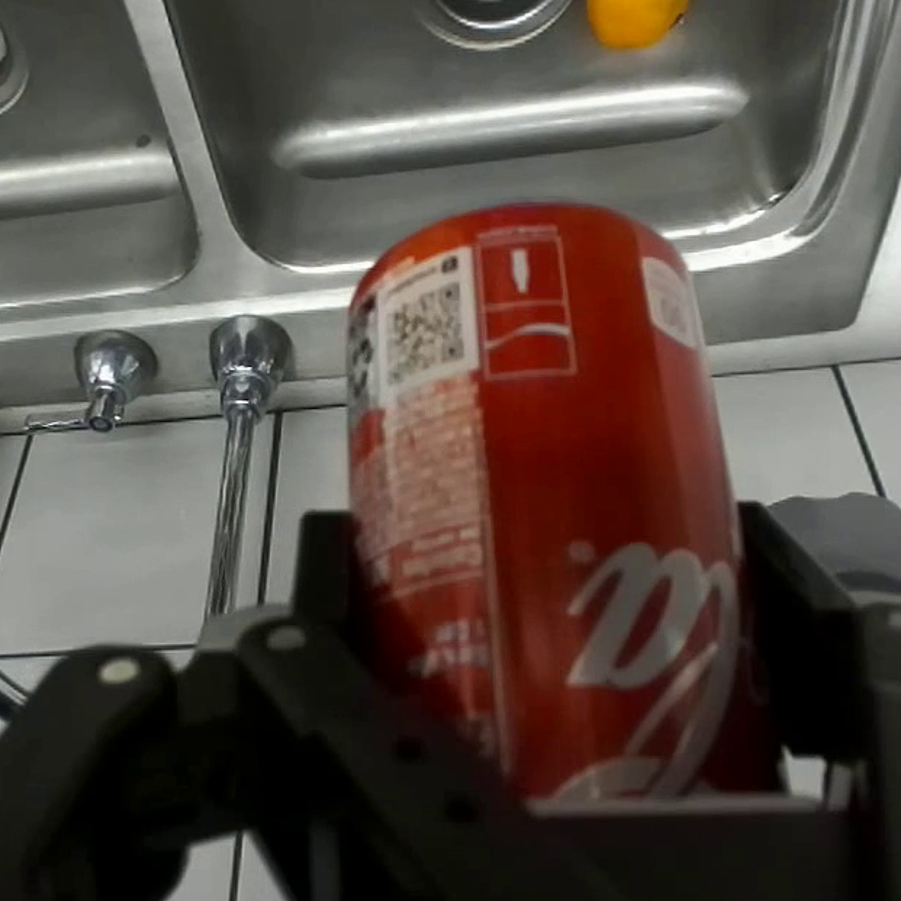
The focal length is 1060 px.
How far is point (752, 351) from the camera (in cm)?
71.6
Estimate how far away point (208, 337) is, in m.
0.733
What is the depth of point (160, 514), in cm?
73.7
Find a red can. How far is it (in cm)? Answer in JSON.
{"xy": [543, 496], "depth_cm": 13.1}
